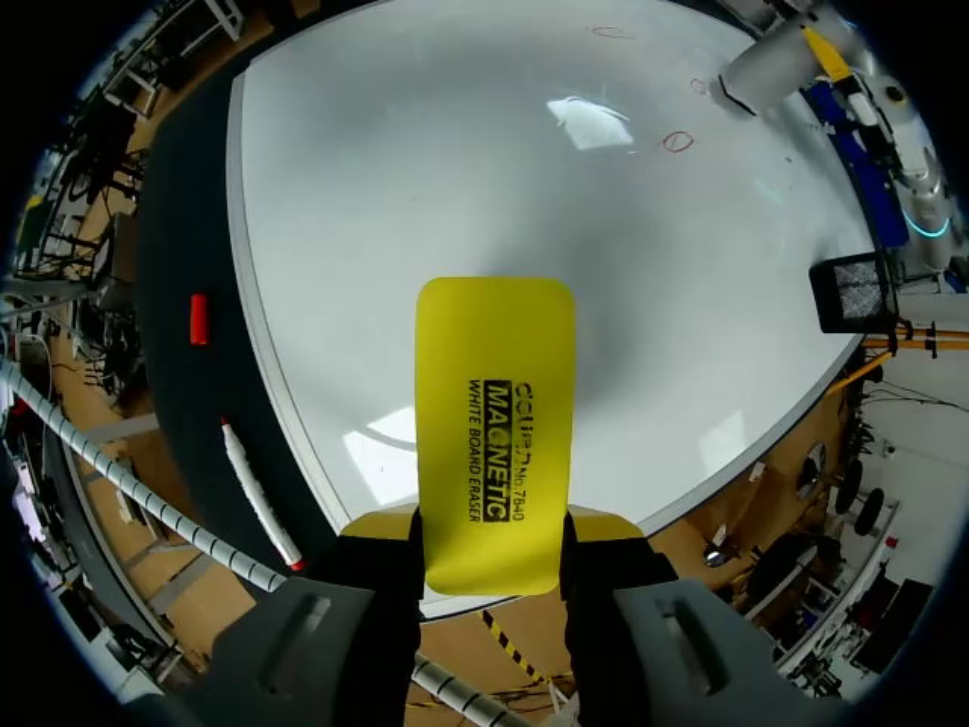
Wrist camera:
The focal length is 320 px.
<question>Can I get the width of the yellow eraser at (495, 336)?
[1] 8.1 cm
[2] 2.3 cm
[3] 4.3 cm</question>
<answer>[3] 4.3 cm</answer>
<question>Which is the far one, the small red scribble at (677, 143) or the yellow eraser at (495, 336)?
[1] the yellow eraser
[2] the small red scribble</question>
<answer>[2] the small red scribble</answer>
